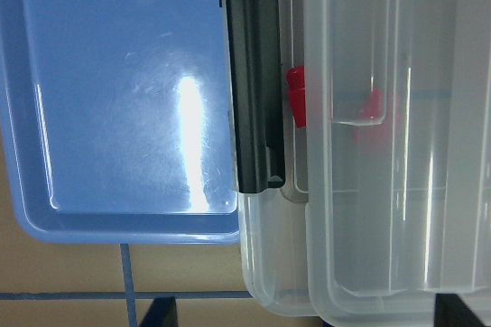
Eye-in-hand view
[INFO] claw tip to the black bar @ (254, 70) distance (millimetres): 155
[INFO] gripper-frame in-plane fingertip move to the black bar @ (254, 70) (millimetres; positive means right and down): (-23, -97)
